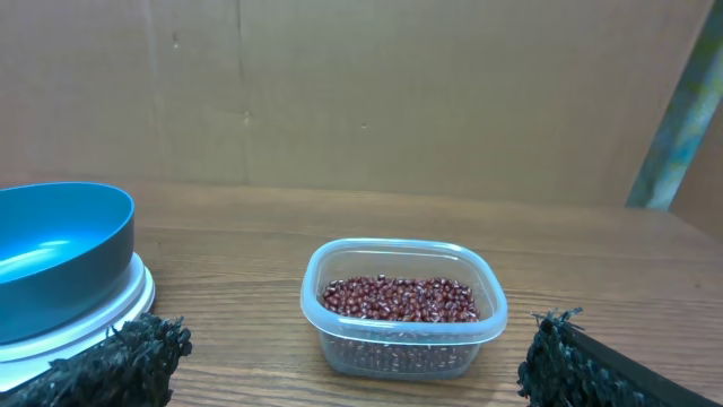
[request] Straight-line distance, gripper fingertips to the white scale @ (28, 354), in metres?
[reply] 0.301
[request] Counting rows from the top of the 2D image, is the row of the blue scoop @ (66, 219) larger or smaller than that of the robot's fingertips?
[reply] smaller
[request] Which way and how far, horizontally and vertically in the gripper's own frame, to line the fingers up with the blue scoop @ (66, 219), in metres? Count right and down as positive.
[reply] [-0.292, 0.095]
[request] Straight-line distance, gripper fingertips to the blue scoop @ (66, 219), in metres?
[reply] 0.394
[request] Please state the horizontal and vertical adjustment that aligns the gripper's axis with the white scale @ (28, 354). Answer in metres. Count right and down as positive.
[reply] [-0.239, 0.138]
